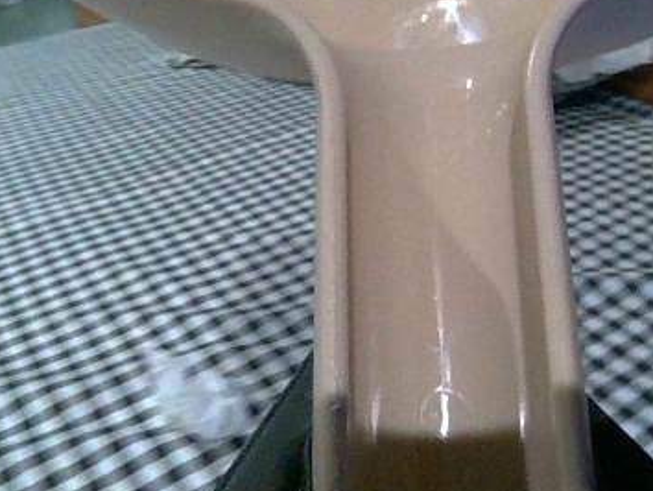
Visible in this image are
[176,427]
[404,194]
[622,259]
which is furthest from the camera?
[622,259]

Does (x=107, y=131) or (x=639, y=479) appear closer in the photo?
(x=639, y=479)

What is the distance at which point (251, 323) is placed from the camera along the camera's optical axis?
0.585m

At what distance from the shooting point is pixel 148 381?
53.8 cm

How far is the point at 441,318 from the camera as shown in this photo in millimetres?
94

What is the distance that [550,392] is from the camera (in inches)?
3.01

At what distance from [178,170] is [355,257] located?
2.552 ft

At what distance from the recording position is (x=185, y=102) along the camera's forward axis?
1.027 m

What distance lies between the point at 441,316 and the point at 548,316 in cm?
1.8

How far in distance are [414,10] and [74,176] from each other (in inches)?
30.23

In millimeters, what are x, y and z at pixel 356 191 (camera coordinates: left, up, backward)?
(-4, 7, -98)

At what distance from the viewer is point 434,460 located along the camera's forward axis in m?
0.087

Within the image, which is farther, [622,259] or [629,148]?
[629,148]

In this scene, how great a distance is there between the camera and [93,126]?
0.981 m

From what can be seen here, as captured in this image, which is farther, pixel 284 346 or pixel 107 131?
pixel 107 131

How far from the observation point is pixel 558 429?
7.5 cm

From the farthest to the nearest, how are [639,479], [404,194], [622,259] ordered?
[622,259]
[404,194]
[639,479]

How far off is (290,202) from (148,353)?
25.0 cm

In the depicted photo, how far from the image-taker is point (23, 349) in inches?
23.04

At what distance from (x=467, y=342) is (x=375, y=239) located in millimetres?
18

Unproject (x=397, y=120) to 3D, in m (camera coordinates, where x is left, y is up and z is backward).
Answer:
(-0.010, 0.018, -0.107)

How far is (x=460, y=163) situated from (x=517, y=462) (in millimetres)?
40

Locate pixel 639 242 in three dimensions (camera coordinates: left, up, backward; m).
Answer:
(-0.273, 0.003, -0.628)
